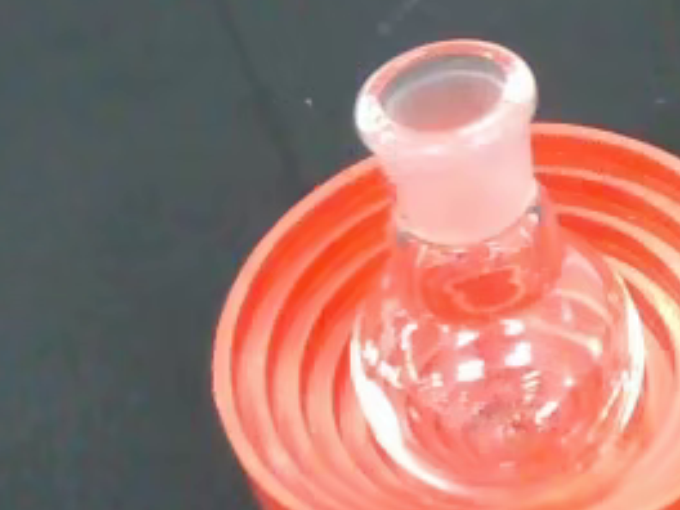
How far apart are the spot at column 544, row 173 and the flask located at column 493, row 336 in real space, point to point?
about 4.1 cm
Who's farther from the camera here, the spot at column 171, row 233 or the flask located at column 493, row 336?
the spot at column 171, row 233
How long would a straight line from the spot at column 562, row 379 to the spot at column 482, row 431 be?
about 1.5 cm
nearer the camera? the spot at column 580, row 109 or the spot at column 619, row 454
the spot at column 619, row 454
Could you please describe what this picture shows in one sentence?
A clear round-bottom glass flask with a frosted neck sits in a ridged orange-red holder on a dark surface.
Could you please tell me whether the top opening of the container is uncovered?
Yes, it is open.
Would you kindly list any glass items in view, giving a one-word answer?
Flask
